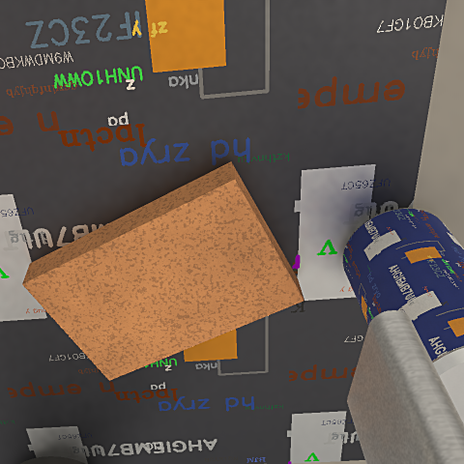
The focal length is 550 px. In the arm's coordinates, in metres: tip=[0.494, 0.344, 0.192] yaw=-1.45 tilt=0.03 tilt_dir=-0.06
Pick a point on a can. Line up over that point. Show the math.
Can: at (451, 318)
Going straight down, the gripper lands at: (150, 33)
Offset right in the picture ≈ 0.142 m
Offset up in the picture ≈ -0.102 m
Picture right, in the arm's axes = (cos(yaw), sin(yaw)) = (cos(-1.45), sin(-1.45)) = (0.121, -0.993)
Picture up, in the arm's axes = (-sin(yaw), cos(yaw)) = (0.993, 0.121)
Move = offset right × picture right + offset up × picture up = 0.142 × (0.121, -0.993) + (-0.102) × (0.993, 0.121) = (-0.084, -0.153) m
Goal = tip + move = (0.494, 0.344) + (-0.084, -0.153) = (0.410, 0.191) m
Distance to move = √((-0.084)² + (-0.153)²) = 0.175 m
Lined up before moving (within 0.02 m)? 0.175 ≥ 0.02, so no
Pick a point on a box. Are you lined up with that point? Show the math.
Box: at (166, 275)
Going straight down, the gripper lands at: (150, 33)
Offset right in the picture ≈ 0.010 m
Offset up in the picture ≈ -0.138 m
Picture right, in the arm's axes = (cos(yaw), sin(yaw)) = (cos(-1.45), sin(-1.45)) = (0.121, -0.993)
Picture up, in the arm's axes = (-sin(yaw), cos(yaw)) = (0.993, 0.121)
Move = offset right × picture right + offset up × picture up = 0.010 × (0.121, -0.993) + (-0.138) × (0.993, 0.121) = (-0.136, -0.027) m
Goal = tip + move = (0.494, 0.344) + (-0.136, -0.027) = (0.358, 0.317) m
Distance to move = √((-0.136)² + (-0.027)²) = 0.139 m
Lined up (within 0.02 m)? 0.139 ≥ 0.02, so no
